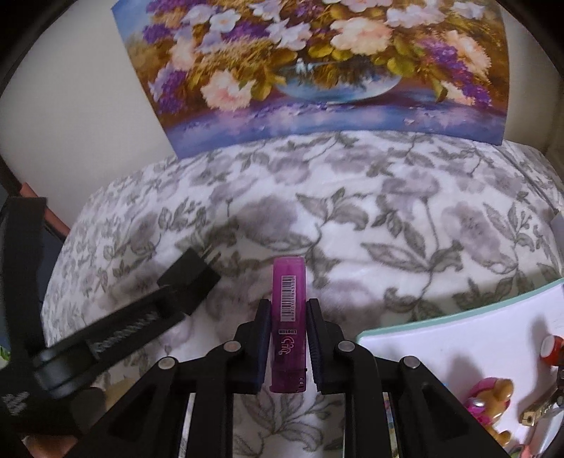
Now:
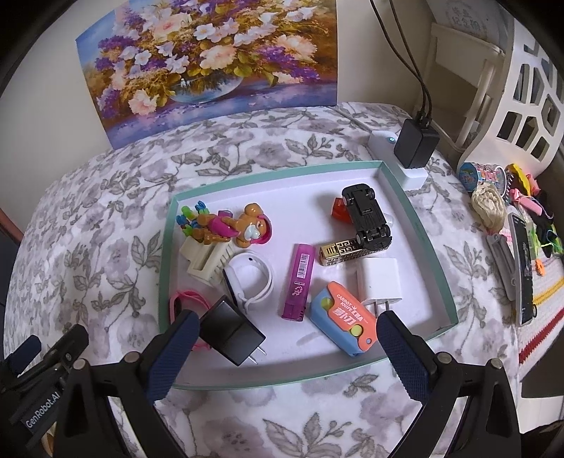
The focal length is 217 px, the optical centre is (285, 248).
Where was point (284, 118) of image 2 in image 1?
[460, 157]
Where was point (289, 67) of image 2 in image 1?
[462, 79]
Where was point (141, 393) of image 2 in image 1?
on the gripper
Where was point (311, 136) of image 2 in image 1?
[511, 206]
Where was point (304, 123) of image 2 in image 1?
[488, 172]
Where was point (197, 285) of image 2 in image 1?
out of view
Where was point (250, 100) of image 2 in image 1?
[408, 114]
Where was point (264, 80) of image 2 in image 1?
[429, 90]
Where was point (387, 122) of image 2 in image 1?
[547, 181]
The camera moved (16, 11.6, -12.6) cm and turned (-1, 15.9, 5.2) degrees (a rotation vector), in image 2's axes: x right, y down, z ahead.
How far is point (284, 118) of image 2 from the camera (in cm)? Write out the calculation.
Same point in image 1: (460, 157)
Lens distortion: too large to triangulate
Estimated depth ≈ 37.5 cm
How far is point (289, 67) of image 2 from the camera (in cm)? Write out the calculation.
Same point in image 1: (462, 79)
Lens distortion: too large to triangulate
Estimated depth ≈ 32.4 cm
